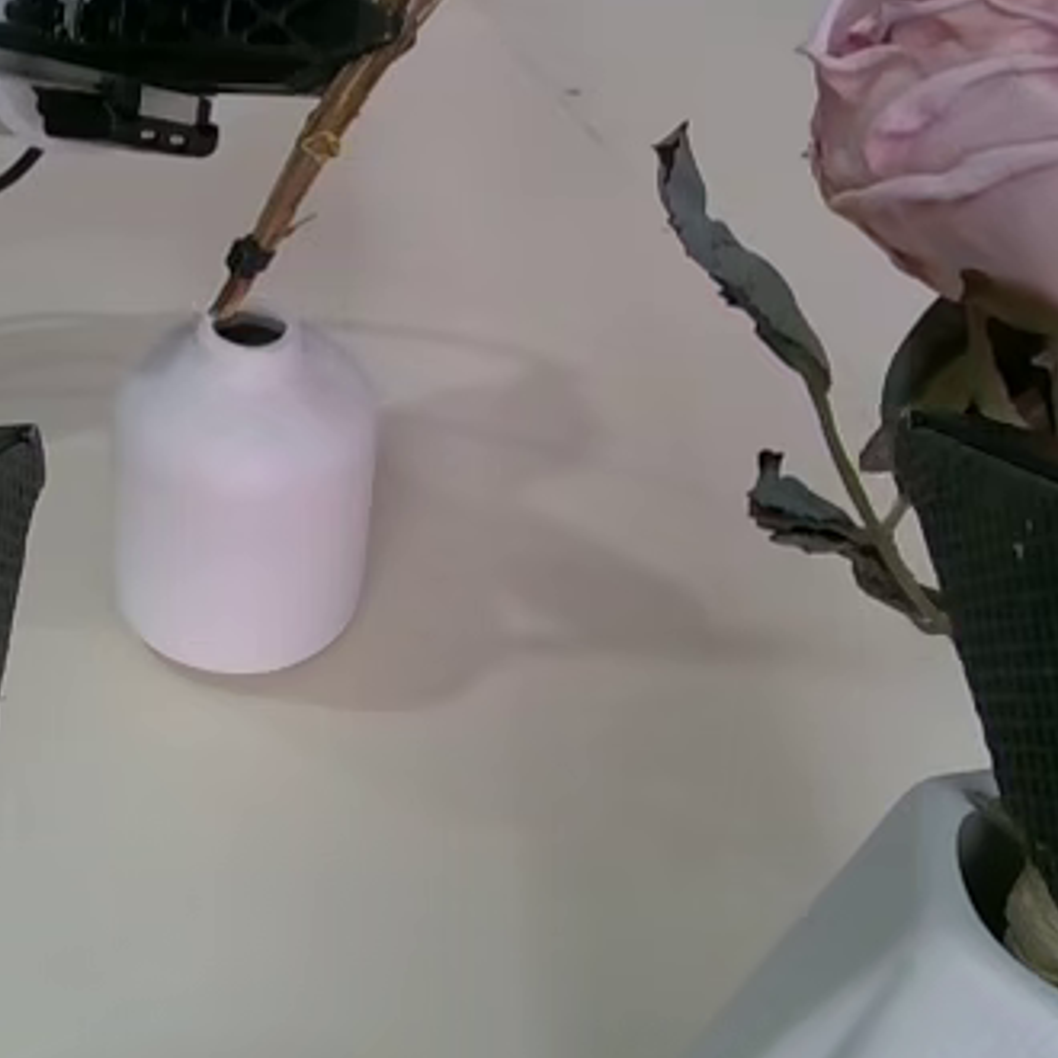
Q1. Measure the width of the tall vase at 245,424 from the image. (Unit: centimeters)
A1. 7 cm

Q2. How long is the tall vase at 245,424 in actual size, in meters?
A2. 0.10 m

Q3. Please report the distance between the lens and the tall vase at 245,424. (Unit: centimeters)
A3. 32 cm

